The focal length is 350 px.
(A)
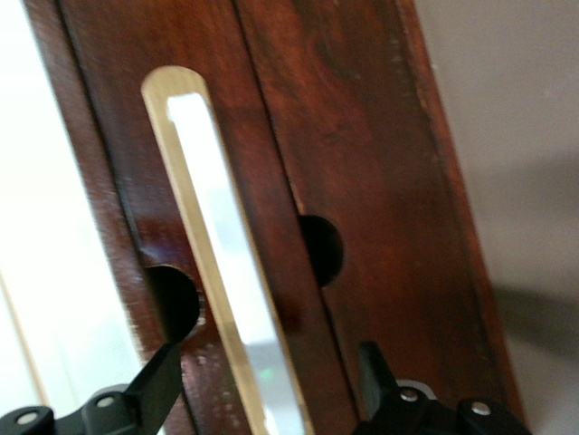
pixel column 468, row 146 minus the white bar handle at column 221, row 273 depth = 6.1 cm
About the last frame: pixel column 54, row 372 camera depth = 15.6 cm
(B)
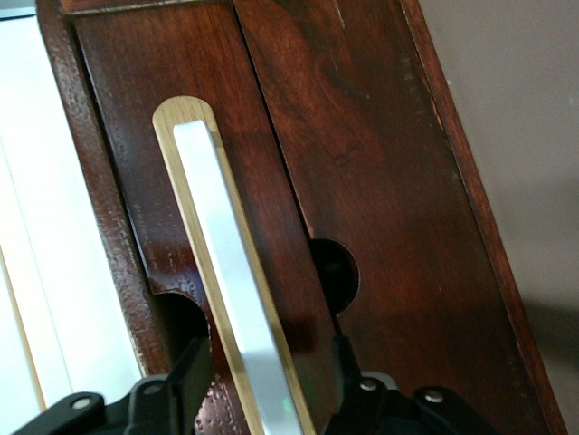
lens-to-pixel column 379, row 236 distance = 19.3 cm
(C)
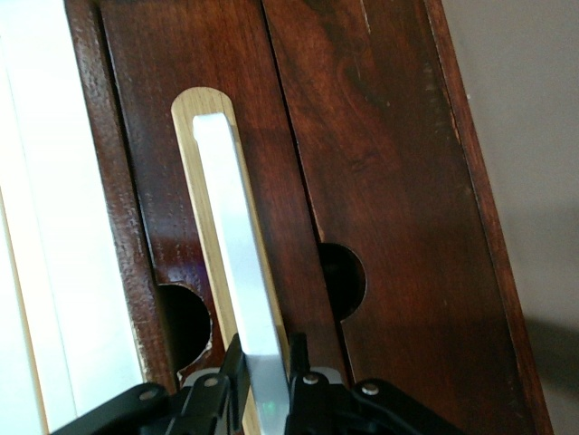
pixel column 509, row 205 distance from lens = 19.7 cm
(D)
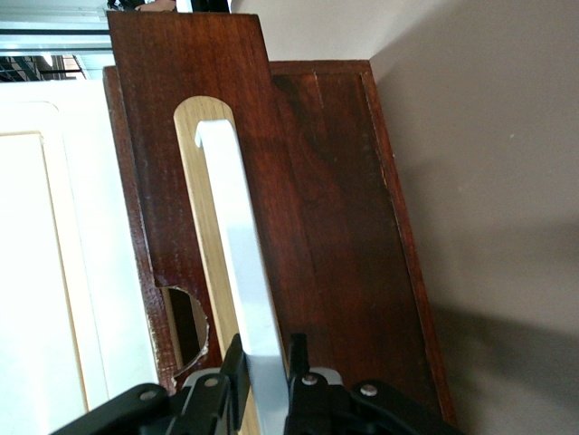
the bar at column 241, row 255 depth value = 14.6 cm
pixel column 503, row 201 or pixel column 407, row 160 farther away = pixel column 407, row 160
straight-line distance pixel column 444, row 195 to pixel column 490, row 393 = 13.9 cm
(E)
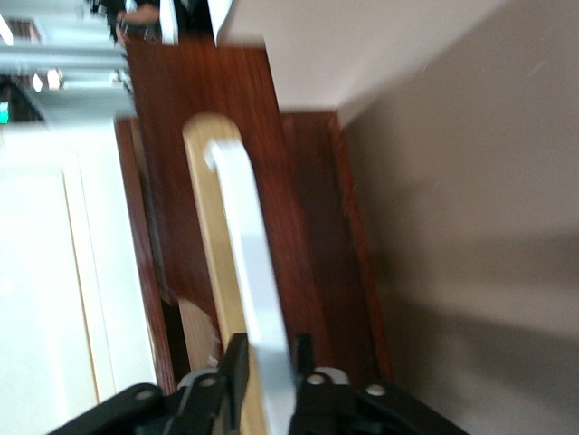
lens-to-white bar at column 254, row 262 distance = 14.9 cm
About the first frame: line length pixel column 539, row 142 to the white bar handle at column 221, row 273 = 16.3 cm
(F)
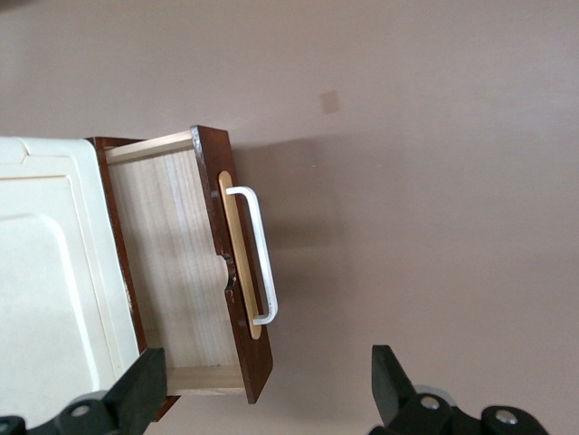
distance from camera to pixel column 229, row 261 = 37.6 cm
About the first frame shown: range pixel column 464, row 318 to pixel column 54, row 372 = 22.6 cm
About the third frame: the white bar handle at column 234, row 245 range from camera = 14.5 cm
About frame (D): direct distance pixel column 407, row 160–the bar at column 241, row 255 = 17.9 cm
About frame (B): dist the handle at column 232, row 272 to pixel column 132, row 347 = 6.6 cm
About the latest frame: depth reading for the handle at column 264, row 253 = 40.6 cm
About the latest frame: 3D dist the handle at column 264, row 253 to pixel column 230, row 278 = 5.1 cm
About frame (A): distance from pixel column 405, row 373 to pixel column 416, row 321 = 3.1 cm
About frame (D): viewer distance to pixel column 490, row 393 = 23.9 cm
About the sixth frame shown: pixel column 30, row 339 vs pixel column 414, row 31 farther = pixel column 414, row 31
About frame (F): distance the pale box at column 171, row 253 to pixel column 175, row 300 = 6.6 cm
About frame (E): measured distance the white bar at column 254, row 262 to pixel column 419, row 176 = 16.9 cm
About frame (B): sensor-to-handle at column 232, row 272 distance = 14.4 cm
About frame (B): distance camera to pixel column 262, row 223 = 18.0 cm
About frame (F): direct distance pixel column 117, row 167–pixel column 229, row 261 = 18.9 cm
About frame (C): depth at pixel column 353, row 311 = 18.4 cm
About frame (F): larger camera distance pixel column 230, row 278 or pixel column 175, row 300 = pixel column 175, row 300
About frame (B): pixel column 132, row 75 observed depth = 17.5 cm
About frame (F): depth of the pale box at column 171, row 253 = 44.4 cm
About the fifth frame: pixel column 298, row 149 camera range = 34.4 cm
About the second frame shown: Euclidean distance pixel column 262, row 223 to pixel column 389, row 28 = 13.8 cm
